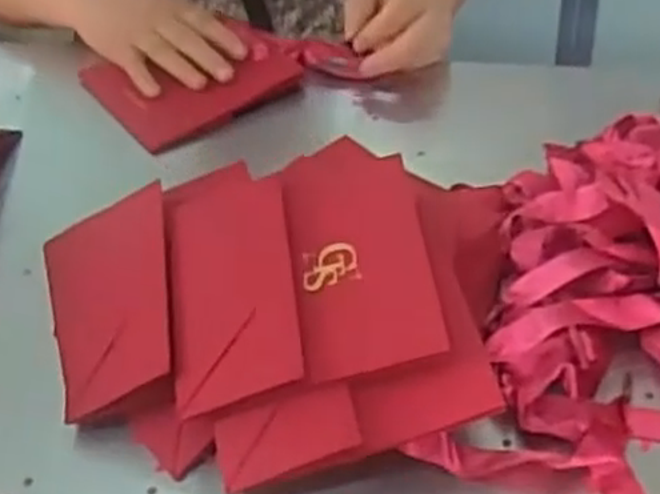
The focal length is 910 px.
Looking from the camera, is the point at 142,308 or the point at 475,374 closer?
the point at 475,374

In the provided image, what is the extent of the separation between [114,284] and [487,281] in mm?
218

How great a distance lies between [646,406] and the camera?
47.8cm

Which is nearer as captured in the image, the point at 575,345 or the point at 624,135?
the point at 575,345

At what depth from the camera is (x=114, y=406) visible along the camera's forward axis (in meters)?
0.481

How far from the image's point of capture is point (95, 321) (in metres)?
0.519

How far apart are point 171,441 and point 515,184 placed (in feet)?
0.909

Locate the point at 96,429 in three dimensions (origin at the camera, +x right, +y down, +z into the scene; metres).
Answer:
(-0.126, 0.099, 0.498)

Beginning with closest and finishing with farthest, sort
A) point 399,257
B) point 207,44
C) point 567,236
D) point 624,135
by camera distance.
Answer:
point 399,257 < point 567,236 < point 624,135 < point 207,44

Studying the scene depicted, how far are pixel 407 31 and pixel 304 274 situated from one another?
0.996 feet

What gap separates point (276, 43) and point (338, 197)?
0.289 metres

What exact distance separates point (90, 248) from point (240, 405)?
17.0cm

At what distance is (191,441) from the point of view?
1.556 ft

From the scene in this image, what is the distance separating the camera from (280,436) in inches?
17.29

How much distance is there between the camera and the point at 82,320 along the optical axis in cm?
52.9

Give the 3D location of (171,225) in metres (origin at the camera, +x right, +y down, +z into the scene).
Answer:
(-0.092, -0.012, 0.534)

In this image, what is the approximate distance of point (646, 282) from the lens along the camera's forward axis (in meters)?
0.518

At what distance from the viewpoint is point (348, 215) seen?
506 millimetres

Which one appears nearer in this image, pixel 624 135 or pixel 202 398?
pixel 202 398

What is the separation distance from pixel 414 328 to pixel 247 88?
1.106ft

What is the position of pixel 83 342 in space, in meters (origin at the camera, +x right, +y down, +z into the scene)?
(-0.138, 0.054, 0.516)

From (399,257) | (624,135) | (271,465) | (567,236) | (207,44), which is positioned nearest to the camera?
(271,465)

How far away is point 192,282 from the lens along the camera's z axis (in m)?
0.508
